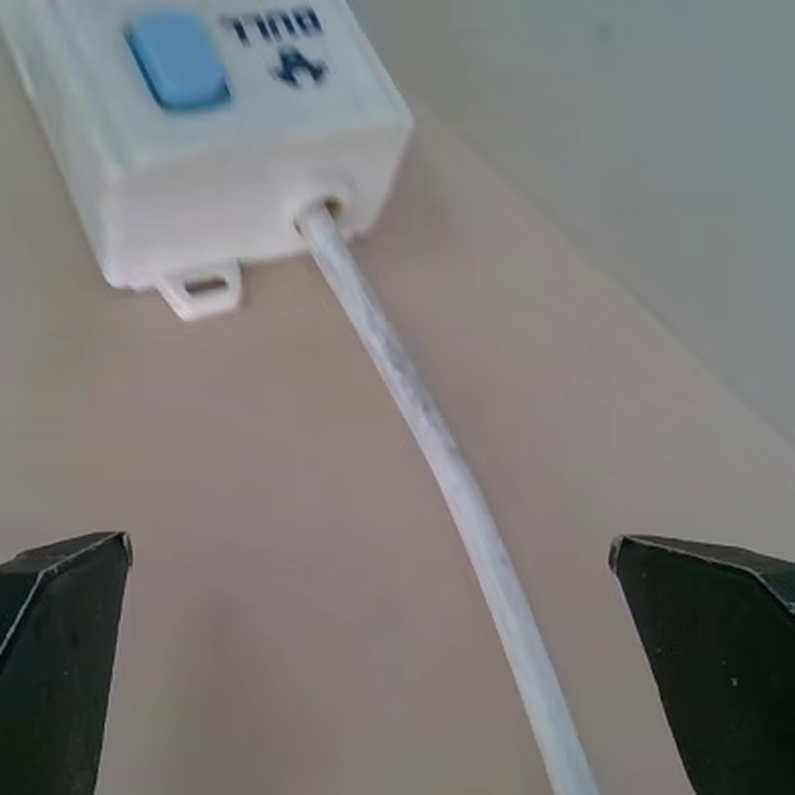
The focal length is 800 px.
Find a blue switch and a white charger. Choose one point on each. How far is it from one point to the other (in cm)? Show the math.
Blue switch: at (171, 45), depth ≈ 14.3 cm
White charger: at (203, 119), depth ≈ 14.3 cm
Gap across the image ≈ 1.5 cm
Depth gap = 14.3 - 14.3 = 0.0 cm
Straight-line distance = sqrt(gap across the image^2 + depth gap^2) = sqrt(1.5^2 + 0.0^2) = 1.5 cm
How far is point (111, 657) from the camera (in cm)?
9.7
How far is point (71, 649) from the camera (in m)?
0.08
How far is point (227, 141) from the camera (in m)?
0.14
